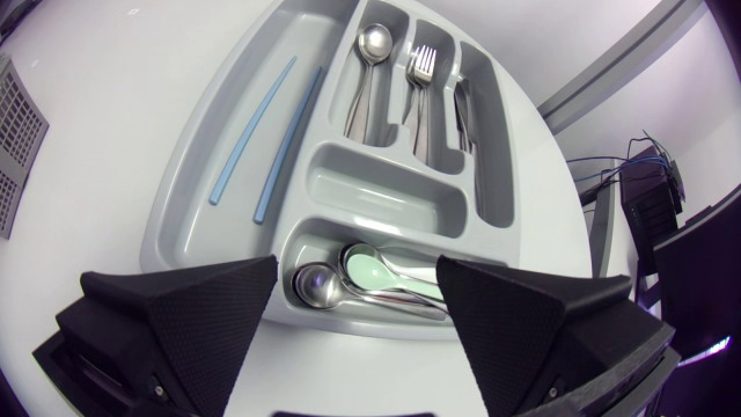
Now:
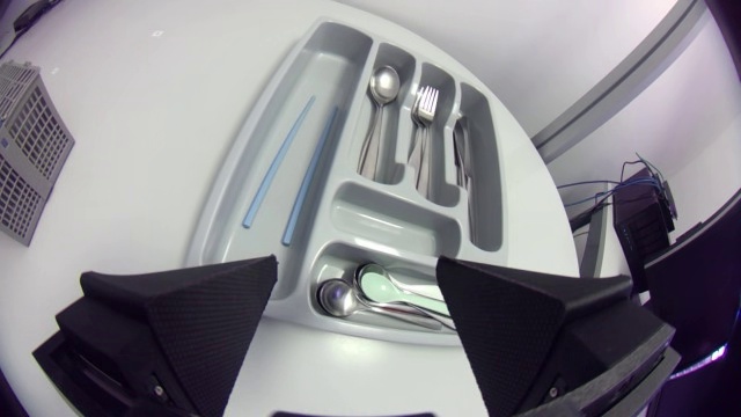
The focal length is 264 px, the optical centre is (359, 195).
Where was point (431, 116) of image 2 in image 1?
[428, 76]
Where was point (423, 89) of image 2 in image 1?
[418, 49]
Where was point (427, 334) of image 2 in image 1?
[427, 327]
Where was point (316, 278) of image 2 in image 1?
[293, 262]
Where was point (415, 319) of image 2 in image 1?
[413, 308]
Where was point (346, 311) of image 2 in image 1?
[330, 301]
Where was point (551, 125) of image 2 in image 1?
[556, 96]
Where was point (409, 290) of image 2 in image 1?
[406, 274]
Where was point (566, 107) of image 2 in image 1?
[571, 78]
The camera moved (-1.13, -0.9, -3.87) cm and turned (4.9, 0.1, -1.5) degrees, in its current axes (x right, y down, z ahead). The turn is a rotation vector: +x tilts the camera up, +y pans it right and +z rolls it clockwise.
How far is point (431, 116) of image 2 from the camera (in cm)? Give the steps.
Match in image 1: (428, 76)
Lens distortion: too large to triangulate
Depth by eye ≈ 35.2 cm
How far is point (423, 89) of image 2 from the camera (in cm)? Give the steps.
Match in image 1: (418, 49)
Lens distortion: too large to triangulate
Depth by eye ≈ 35.9 cm
